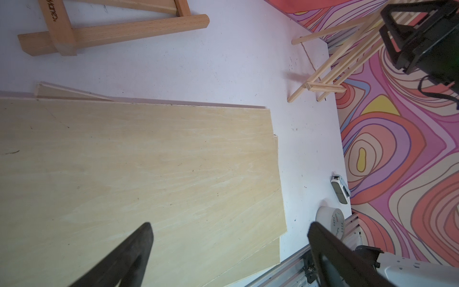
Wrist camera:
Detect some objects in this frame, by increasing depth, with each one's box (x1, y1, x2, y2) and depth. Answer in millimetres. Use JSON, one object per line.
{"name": "wooden easel", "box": [18, 0, 210, 56], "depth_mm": 188}
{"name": "light plywood sheet", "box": [34, 83, 113, 101], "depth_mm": 206}
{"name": "light plywood sheet", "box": [0, 99, 286, 286], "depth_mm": 207}
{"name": "wooden easel", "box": [287, 0, 419, 103], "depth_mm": 353}
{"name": "light plywood sheet", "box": [206, 135, 280, 287], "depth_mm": 368}

